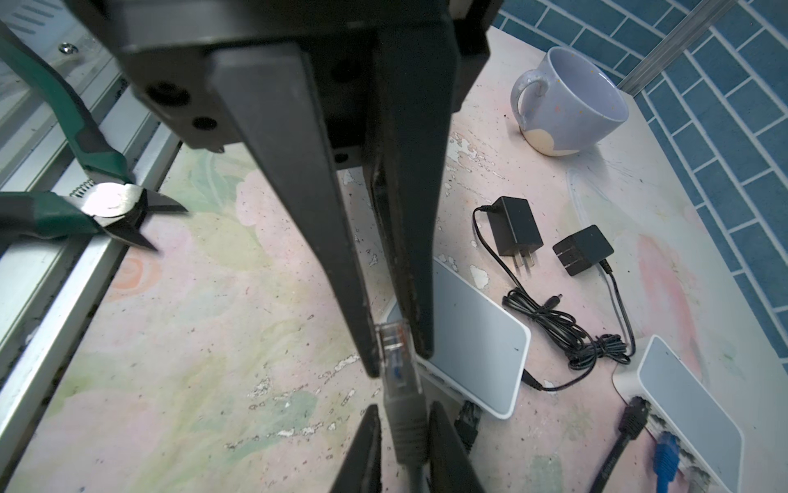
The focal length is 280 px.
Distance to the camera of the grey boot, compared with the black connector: closer.
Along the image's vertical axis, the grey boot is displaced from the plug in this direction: down.
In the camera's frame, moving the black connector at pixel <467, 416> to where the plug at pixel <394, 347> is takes 0.045 m left, 0.069 m up and 0.092 m back.
